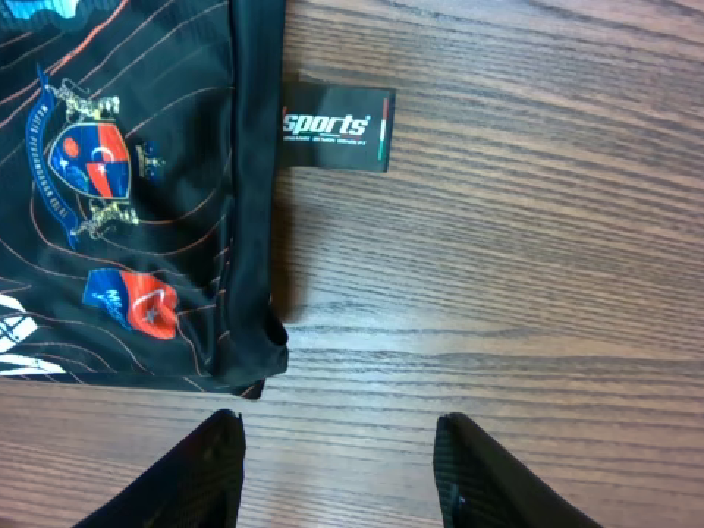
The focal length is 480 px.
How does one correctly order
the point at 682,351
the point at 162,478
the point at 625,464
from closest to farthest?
the point at 162,478 < the point at 682,351 < the point at 625,464

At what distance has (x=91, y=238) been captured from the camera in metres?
0.171

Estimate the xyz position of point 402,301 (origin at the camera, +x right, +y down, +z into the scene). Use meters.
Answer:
(0.021, 0.016, 0.203)

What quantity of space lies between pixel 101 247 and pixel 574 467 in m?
0.235

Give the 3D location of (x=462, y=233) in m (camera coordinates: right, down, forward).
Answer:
(0.044, -0.012, 0.189)

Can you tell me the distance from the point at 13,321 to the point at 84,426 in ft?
0.270

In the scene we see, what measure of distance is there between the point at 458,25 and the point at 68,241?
0.158 m

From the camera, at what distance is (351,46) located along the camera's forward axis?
164 mm

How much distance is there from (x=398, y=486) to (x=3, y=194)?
0.718 ft

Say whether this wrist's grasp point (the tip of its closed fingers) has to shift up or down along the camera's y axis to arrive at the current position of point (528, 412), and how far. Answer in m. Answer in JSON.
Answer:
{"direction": "down", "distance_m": 0.034}

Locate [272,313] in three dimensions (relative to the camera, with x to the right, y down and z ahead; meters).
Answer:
(-0.033, 0.020, 0.198)

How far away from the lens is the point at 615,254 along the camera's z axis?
0.621 ft

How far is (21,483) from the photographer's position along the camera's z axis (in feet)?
0.856

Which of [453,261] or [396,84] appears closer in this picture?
[396,84]

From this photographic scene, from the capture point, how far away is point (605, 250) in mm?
189

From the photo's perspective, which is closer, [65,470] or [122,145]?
[122,145]

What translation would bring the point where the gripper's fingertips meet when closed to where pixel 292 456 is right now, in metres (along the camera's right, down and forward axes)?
(-0.027, 0.064, 0.146)

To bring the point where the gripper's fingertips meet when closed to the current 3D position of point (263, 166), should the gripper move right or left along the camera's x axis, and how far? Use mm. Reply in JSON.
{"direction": "left", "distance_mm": 30}

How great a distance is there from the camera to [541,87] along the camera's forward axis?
6.55 inches

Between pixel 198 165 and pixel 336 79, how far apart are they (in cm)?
5.8

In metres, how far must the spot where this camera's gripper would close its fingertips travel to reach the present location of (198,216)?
0.108

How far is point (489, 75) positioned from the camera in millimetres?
166

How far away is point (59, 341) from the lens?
19.1 cm

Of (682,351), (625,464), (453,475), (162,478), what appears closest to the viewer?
(162,478)

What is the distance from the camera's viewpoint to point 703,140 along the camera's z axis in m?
0.171

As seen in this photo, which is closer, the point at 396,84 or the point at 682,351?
the point at 396,84

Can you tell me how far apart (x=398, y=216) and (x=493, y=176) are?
1.51 inches
